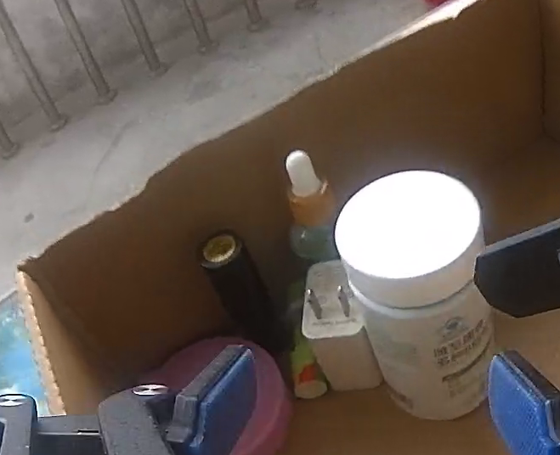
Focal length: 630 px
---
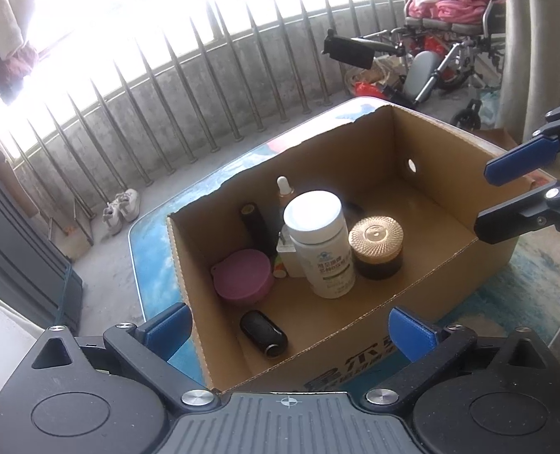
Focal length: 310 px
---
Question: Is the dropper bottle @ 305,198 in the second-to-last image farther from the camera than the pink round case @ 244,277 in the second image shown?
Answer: No

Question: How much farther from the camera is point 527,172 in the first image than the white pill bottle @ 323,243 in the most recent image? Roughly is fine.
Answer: 0.1 metres

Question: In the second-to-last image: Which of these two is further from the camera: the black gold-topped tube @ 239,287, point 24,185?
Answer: Point 24,185

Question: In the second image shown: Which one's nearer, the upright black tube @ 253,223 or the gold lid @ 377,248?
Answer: The gold lid

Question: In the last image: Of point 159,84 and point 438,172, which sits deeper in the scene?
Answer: Point 159,84

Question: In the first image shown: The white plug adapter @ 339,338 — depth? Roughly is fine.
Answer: Around 0.3 metres

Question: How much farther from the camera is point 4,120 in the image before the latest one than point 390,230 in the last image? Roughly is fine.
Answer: 1.3 metres

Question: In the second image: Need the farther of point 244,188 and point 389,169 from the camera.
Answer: Point 389,169

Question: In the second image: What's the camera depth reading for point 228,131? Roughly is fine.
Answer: Around 1.8 metres

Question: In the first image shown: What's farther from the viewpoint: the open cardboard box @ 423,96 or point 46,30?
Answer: Point 46,30

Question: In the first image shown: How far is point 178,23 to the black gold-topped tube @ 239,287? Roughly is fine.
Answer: Around 1.4 metres

